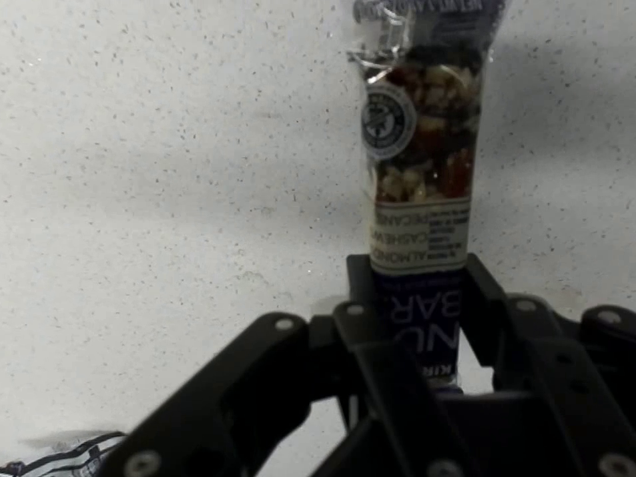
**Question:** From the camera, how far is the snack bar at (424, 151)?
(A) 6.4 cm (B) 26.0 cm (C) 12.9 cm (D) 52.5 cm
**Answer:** (C) 12.9 cm

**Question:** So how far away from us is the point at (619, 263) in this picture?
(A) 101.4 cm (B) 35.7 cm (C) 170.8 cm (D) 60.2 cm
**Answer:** (B) 35.7 cm

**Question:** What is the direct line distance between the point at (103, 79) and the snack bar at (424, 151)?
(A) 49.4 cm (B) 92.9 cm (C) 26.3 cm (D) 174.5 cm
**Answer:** (C) 26.3 cm

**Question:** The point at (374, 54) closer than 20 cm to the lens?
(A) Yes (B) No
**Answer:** (A) Yes

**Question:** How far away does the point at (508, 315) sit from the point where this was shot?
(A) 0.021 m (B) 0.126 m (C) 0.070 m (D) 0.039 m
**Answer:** (B) 0.126 m

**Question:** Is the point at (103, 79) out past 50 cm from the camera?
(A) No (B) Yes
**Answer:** (A) No

